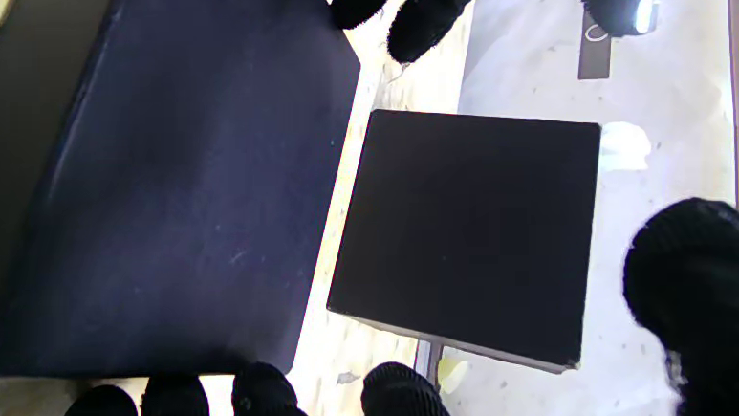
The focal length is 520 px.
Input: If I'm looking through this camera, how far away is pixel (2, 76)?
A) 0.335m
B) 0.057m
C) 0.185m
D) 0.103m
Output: D
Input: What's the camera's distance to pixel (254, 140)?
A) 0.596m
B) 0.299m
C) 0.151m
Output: C
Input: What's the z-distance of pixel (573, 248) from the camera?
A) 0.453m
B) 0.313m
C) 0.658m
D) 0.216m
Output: B
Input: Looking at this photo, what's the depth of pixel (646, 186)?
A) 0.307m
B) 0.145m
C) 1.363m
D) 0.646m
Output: D
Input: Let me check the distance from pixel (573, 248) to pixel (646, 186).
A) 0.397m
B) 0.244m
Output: A
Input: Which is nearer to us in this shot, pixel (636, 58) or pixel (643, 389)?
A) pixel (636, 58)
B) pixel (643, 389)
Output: B
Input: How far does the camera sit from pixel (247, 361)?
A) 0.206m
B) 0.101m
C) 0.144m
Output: C
